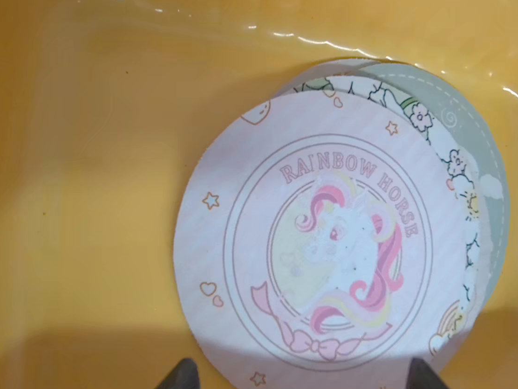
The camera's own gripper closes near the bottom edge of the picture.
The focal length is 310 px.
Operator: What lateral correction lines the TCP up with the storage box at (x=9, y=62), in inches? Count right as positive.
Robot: -4.8
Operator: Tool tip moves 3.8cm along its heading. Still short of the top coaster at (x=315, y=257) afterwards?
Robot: Yes
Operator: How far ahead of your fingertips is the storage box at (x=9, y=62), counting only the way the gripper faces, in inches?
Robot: 3.1
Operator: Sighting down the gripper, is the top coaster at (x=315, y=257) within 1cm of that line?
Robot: No
